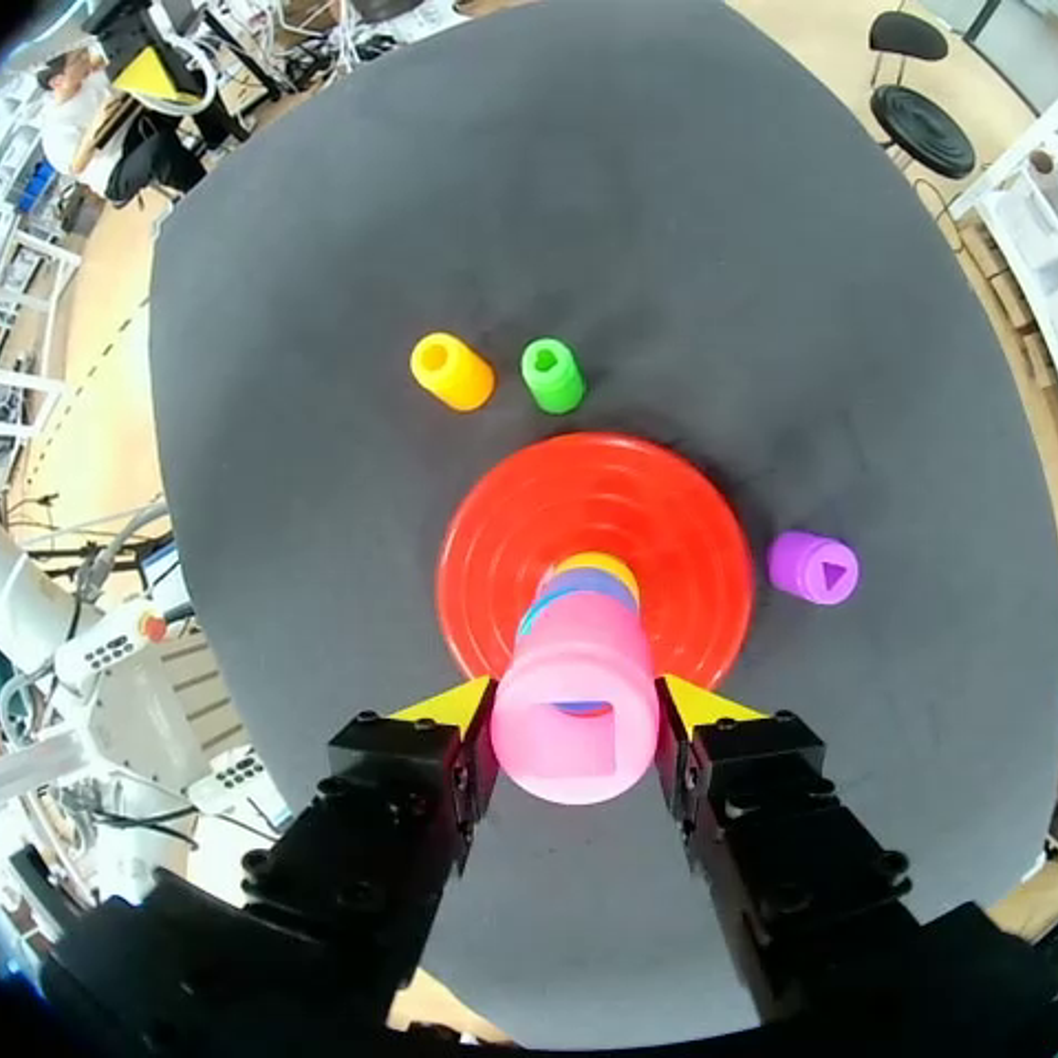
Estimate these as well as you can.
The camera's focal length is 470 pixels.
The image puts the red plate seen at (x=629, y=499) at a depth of 233 millimeters.
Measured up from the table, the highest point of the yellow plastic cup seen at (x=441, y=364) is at 54 millimeters.
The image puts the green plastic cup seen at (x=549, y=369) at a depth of 216 millimeters.
